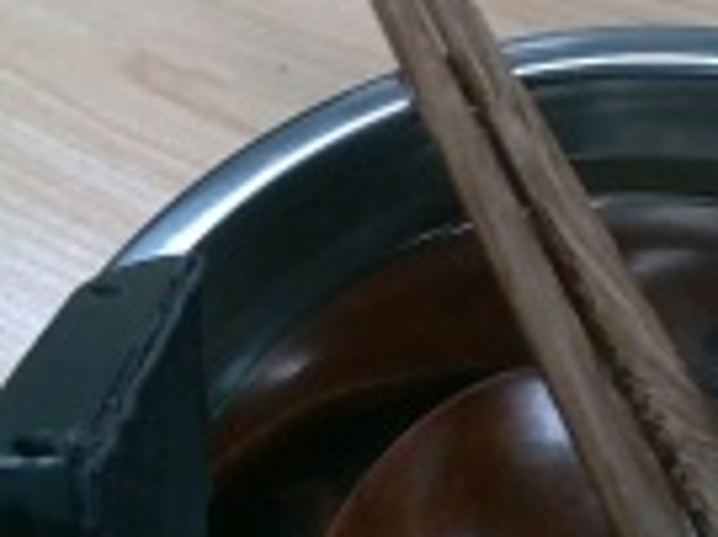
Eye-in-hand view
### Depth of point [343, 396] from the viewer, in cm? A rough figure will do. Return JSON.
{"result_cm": 15}

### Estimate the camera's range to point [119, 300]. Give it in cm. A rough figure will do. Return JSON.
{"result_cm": 9}

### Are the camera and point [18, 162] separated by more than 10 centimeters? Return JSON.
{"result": true}

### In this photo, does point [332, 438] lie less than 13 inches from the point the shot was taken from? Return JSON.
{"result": true}

